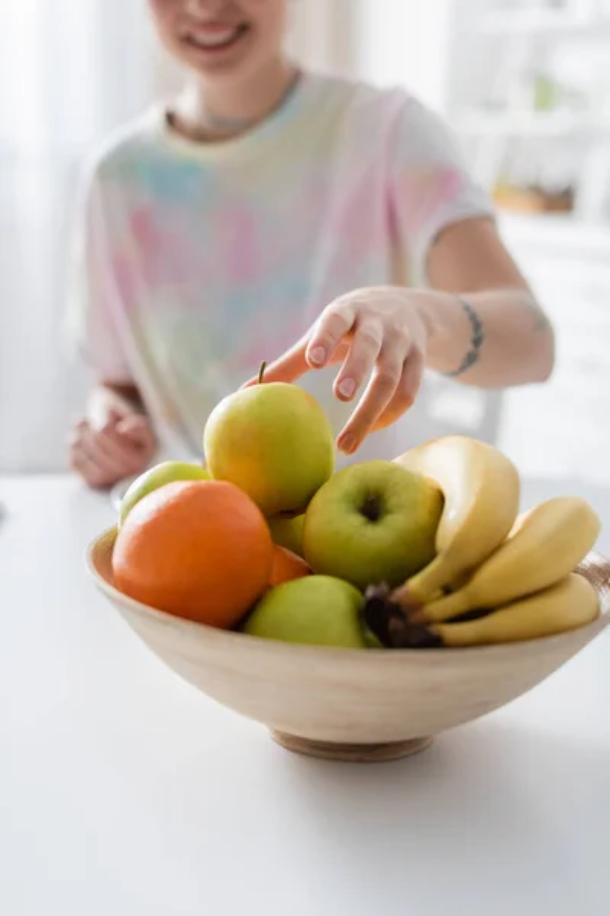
the red-green apple @ 372,524 camera distance = 844 millimeters.
the yellow banana @ 526,559 camera distance = 809 millimeters.
the orange @ 195,551 camera distance = 821 millimeters.
the green apple with stem @ 272,445 camera distance = 894 millimeters.
